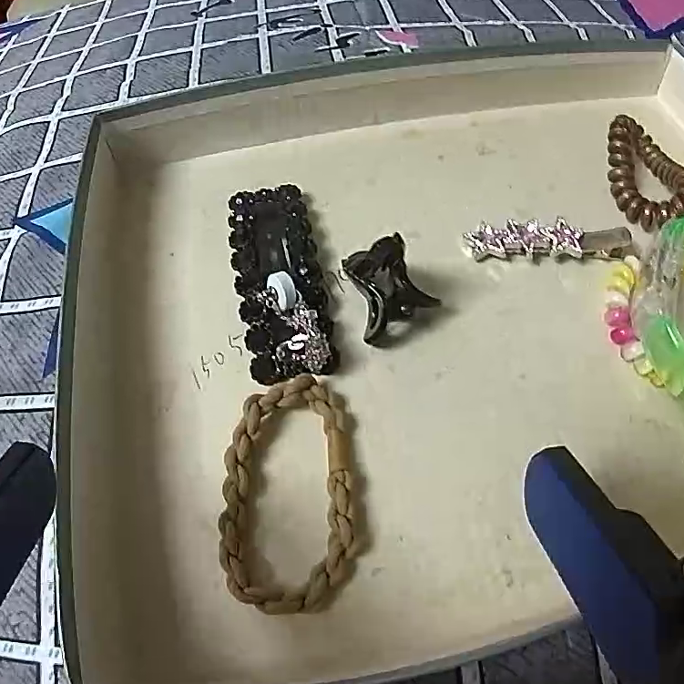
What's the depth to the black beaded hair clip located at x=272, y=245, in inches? 7.5 inches
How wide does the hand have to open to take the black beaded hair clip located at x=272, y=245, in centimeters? 2.7 centimeters
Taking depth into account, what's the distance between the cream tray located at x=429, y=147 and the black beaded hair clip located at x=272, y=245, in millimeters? 88 millimeters
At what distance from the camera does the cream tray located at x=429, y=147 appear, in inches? 9.0 inches
